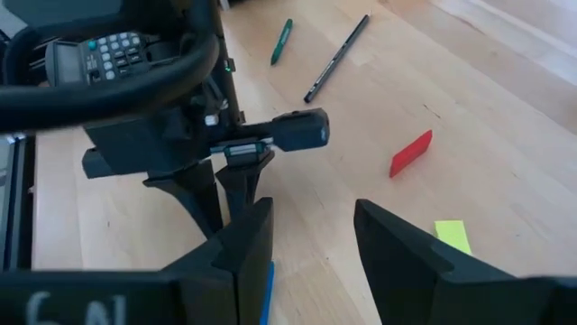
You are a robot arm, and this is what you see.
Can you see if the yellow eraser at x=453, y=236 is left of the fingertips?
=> no
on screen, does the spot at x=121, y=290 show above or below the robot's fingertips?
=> below
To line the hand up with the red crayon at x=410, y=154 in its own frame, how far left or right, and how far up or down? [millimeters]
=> 93 to the right, 26 down
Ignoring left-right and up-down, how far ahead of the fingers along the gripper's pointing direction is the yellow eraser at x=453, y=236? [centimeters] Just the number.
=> 8.4
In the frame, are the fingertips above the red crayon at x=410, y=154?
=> no
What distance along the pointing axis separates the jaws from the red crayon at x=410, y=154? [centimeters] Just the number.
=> 13.7
